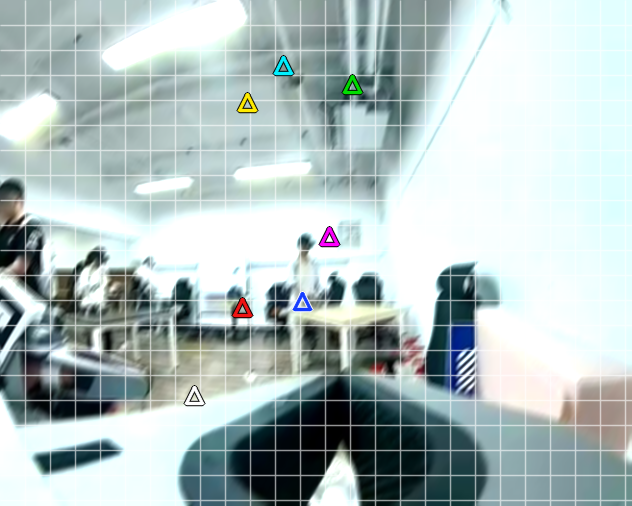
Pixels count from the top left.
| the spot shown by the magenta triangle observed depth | 5.4 metres |
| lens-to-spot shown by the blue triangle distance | 3.2 metres |
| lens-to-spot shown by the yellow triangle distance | 3.1 metres |
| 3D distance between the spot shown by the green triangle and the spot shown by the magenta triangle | 3.5 metres |
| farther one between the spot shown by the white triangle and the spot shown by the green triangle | The spot shown by the white triangle |
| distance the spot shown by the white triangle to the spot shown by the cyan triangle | 3.8 metres |
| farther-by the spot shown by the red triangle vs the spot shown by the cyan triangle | 3.0 metres |
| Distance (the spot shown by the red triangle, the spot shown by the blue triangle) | 2.8 metres |
